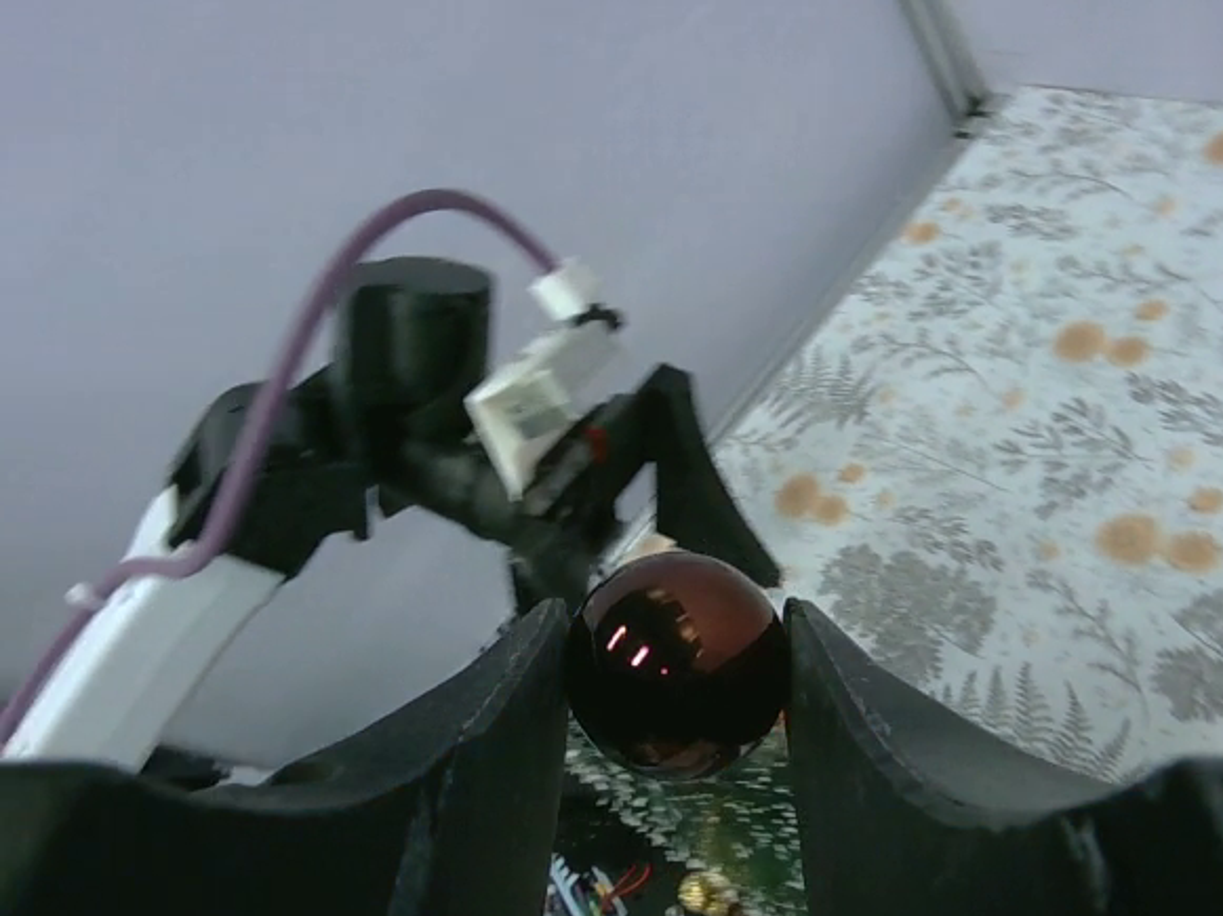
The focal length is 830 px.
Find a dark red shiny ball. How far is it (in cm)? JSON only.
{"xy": [676, 653], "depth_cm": 12.2}
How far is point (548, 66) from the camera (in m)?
0.67
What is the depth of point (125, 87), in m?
0.54
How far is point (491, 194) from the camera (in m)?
0.69
